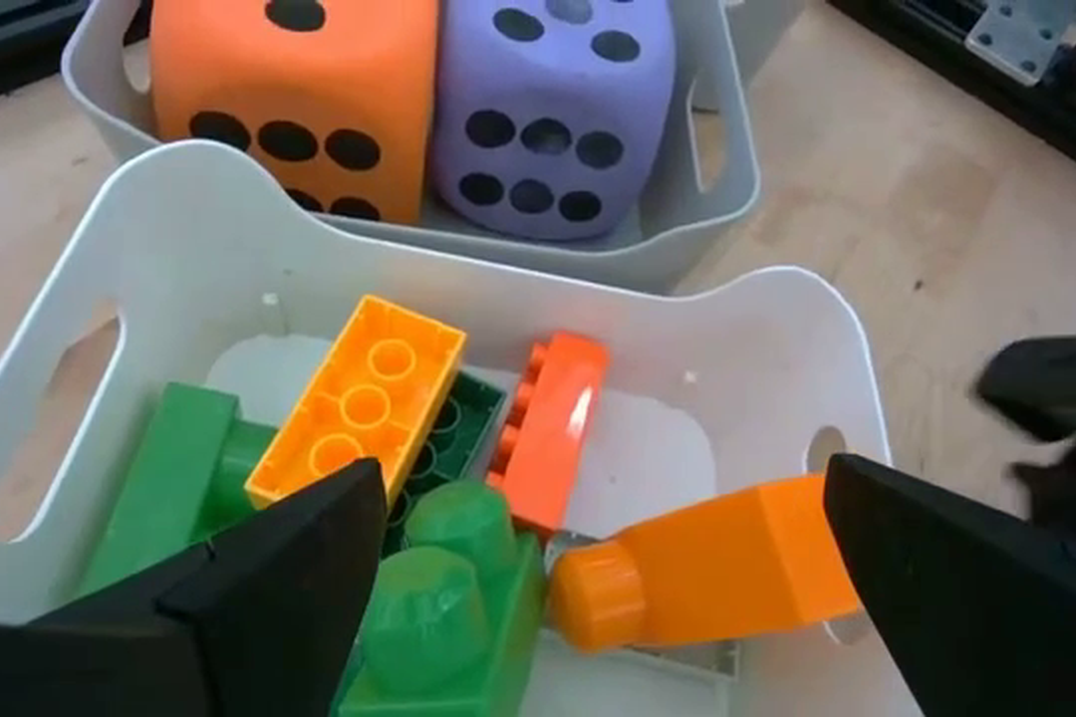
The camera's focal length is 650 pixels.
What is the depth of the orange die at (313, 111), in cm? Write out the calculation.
Real span: about 7.8 cm
Edge pixels: (156, 111), (431, 111)
Span in the image = 431 - 156 = 275 px
Depth = focal length * real span / span in the image = 650 * 7.8 / 275 = 18.4 cm
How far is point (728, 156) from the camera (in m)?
0.21
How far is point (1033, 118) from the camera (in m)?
0.40
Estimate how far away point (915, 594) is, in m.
0.08
